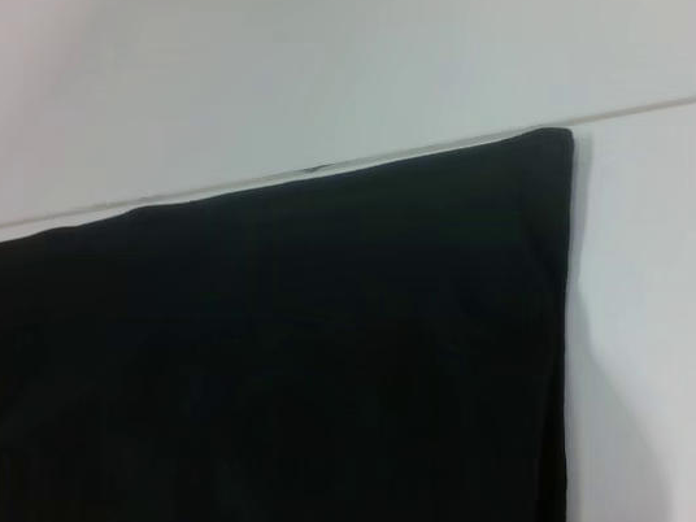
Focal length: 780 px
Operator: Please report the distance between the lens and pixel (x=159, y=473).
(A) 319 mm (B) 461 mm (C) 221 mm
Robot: A
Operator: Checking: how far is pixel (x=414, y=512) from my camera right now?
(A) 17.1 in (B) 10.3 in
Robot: B
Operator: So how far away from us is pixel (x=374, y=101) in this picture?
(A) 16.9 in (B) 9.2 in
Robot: A
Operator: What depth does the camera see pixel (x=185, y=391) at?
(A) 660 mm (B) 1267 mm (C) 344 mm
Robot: C
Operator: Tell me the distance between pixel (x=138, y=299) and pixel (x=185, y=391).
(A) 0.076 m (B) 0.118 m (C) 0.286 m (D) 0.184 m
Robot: A
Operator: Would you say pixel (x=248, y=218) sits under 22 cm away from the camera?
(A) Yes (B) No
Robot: B
